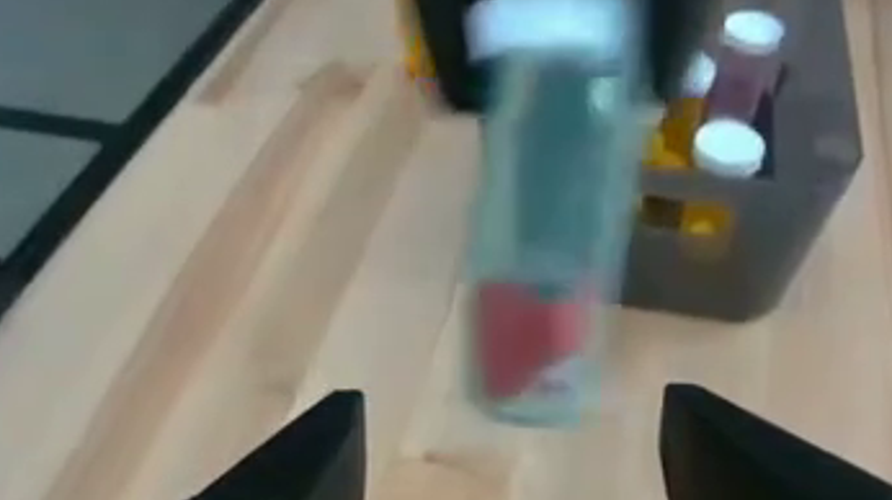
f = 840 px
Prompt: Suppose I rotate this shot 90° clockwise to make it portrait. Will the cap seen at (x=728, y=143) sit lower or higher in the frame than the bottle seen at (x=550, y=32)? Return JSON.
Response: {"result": "lower"}

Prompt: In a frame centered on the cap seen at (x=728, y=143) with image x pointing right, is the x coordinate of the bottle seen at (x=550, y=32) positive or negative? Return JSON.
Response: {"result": "negative"}

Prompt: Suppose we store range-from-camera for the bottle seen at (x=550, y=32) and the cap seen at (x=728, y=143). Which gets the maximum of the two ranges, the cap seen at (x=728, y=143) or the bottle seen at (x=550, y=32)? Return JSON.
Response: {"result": "the cap"}

